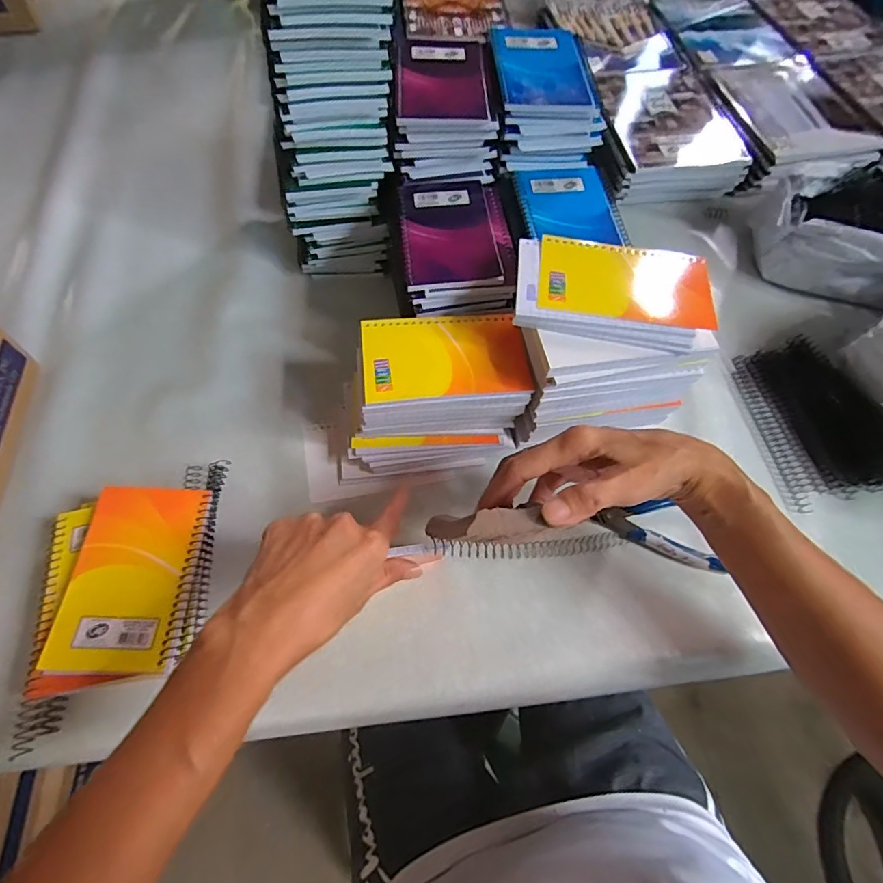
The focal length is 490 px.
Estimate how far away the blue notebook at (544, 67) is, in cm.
46.0
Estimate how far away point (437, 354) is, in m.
0.385
